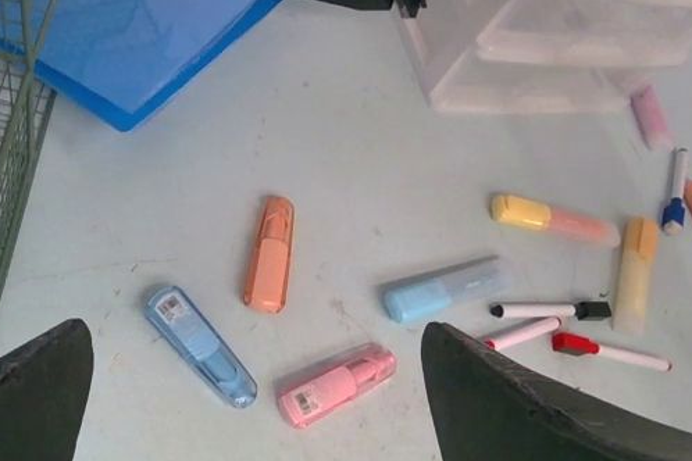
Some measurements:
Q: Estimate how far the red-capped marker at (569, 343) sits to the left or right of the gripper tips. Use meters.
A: 0.230 to the right
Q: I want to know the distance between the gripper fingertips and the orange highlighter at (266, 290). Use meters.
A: 0.228
